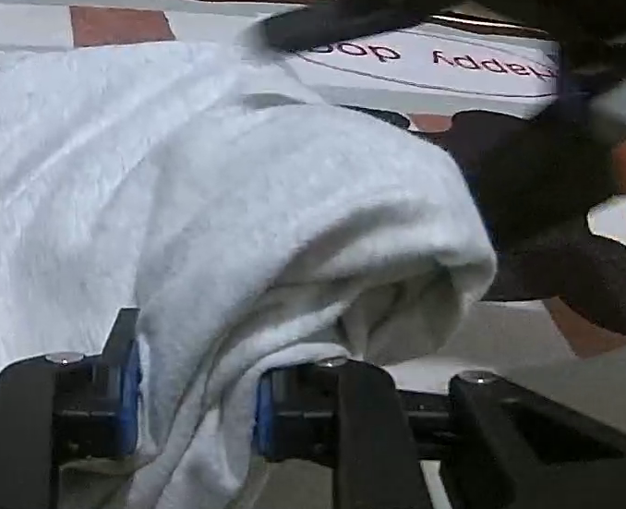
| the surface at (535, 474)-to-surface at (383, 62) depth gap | 42 centimetres |
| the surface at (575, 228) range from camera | 39 centimetres |
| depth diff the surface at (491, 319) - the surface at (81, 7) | -12 centimetres |
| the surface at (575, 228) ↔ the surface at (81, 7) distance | 35 centimetres |
